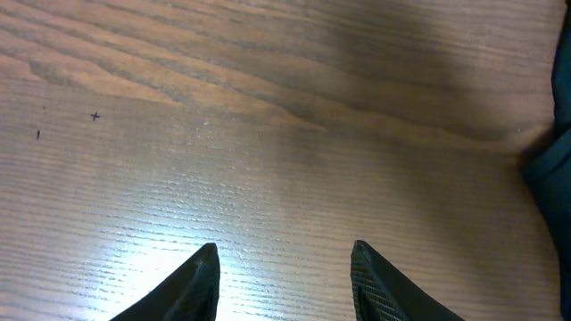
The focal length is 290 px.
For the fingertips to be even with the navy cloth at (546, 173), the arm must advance 11.8 cm.
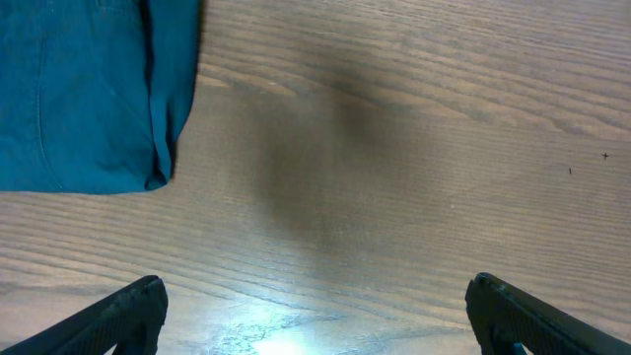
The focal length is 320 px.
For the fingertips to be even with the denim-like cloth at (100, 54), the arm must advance 18.1 cm.
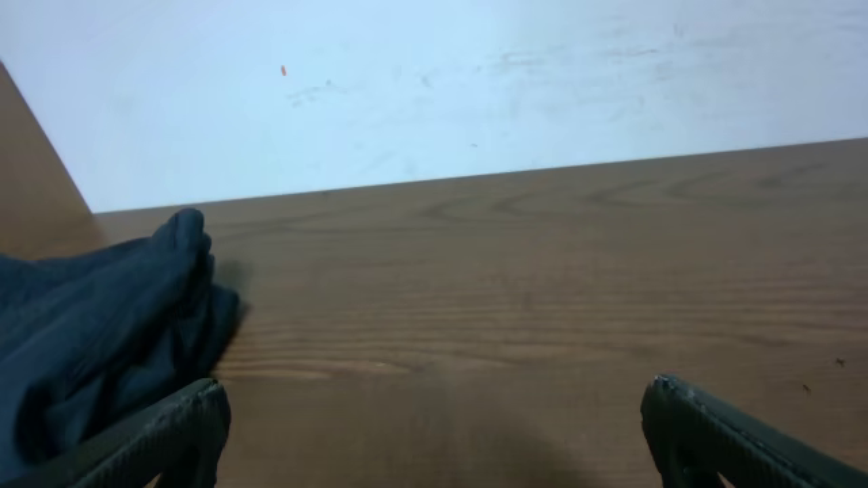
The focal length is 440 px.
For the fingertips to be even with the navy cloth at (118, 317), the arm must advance 14.8 cm.
